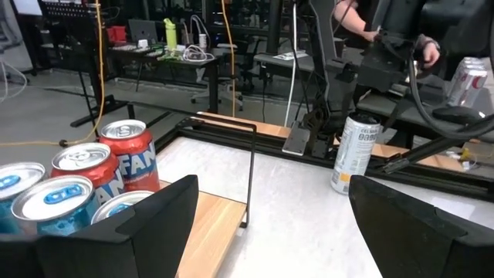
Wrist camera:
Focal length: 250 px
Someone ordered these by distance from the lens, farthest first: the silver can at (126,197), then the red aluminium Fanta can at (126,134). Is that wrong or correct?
wrong
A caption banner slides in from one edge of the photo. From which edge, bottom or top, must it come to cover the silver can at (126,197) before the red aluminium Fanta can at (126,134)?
bottom
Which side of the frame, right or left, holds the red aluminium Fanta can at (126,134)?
left
